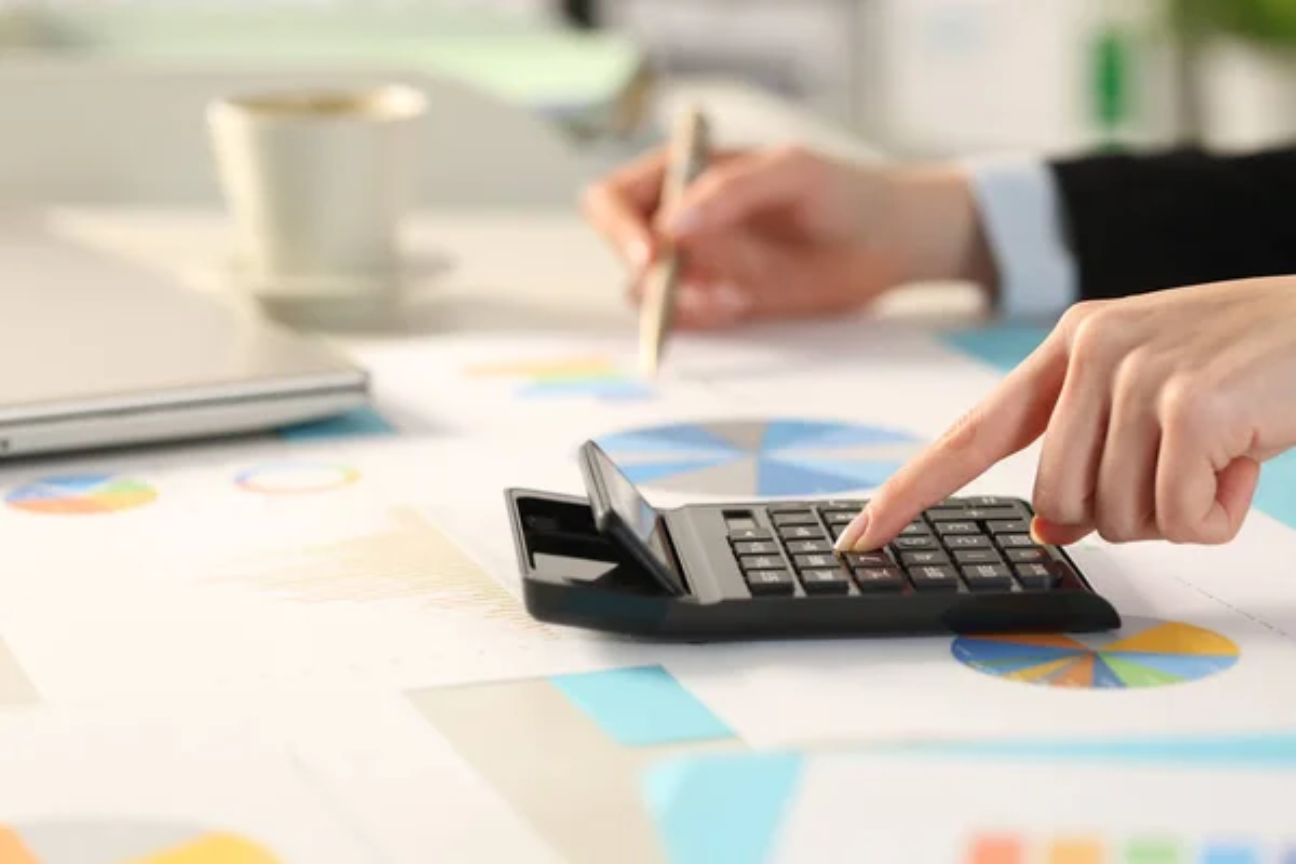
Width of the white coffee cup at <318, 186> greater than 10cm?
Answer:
no
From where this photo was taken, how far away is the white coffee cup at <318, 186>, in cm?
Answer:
116.8cm
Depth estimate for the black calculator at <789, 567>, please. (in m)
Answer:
0.832m
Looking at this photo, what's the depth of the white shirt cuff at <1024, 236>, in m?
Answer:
1.202m
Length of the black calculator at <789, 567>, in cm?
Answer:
17.0cm
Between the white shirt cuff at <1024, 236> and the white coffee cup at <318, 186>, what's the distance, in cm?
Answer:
28.9cm
